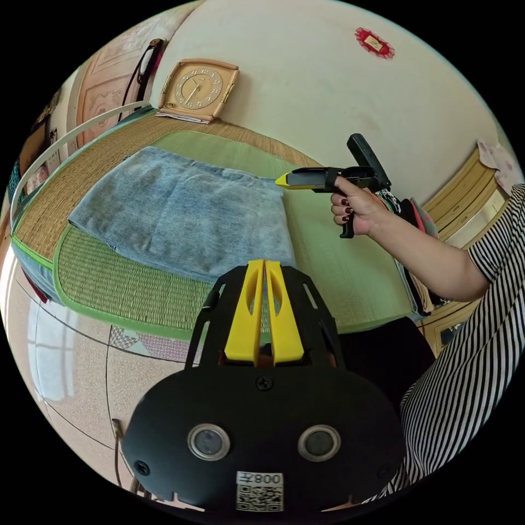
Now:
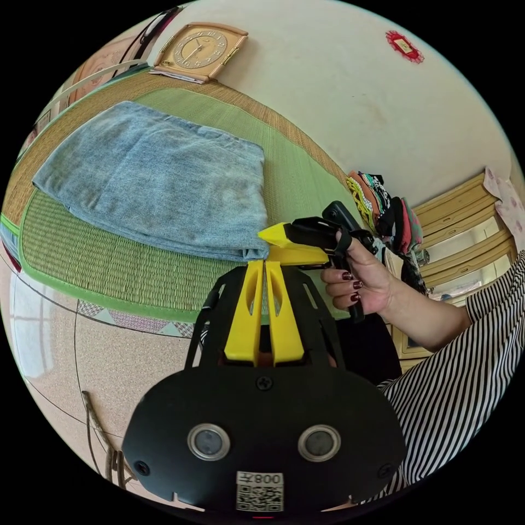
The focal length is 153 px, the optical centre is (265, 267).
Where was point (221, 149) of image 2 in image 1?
[246, 188]
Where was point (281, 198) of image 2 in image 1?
[304, 227]
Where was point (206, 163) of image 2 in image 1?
[239, 205]
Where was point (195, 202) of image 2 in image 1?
[238, 242]
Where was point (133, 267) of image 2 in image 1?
[190, 300]
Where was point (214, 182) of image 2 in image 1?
[250, 223]
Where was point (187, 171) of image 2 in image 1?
[227, 215]
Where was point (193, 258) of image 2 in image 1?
hidden
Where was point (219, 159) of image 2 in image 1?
[248, 199]
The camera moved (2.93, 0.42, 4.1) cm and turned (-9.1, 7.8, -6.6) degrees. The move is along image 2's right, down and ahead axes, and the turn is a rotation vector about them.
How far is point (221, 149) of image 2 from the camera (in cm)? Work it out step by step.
Same point in image 1: (246, 188)
Lens distortion: too large to triangulate
Estimated depth ≈ 26.0 cm
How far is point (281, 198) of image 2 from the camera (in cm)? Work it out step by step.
Same point in image 1: (304, 227)
Lens distortion: small
Corrected for the turn = (304, 227) rotated by (9.1, -7.8, 6.6) degrees = (290, 205)
Disparity in x = 290 - 281 = 9 px, too small to triangulate
Estimated depth ≈ 36.6 cm
